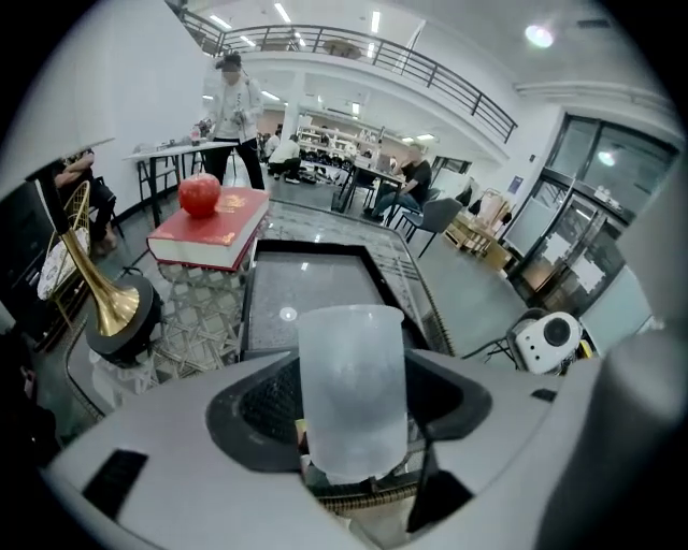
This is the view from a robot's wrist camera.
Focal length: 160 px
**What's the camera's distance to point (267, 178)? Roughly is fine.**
around 2.62 m

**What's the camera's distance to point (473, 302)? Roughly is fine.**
around 1.64 m

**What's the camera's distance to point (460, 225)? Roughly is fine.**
around 2.85 m

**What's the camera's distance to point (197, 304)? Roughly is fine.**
around 0.18 m

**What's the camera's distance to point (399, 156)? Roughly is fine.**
around 3.98 m

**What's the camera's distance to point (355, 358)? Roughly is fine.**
around 0.06 m

